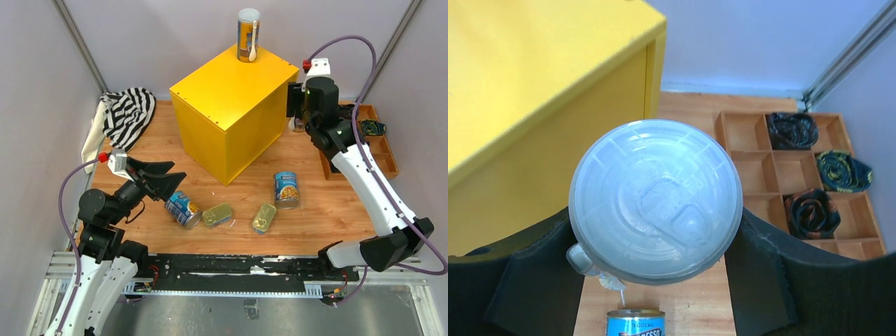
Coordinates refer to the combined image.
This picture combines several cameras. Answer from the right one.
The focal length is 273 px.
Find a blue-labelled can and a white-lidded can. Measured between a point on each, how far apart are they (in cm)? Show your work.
Blue-labelled can: pixel (635, 322), depth ≈ 35.3 cm
White-lidded can: pixel (658, 175), depth ≈ 10.2 cm
Offset across the image ≈ 20.6 cm
Depth offset = 35.3 - 10.2 = 25.1 cm
Total distance = √(offset across the image² + depth offset²) = √(20.6² + 25.1²) = 32.5 cm
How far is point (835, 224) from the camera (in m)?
0.450
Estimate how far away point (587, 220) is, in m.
0.096
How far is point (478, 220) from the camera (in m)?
0.193
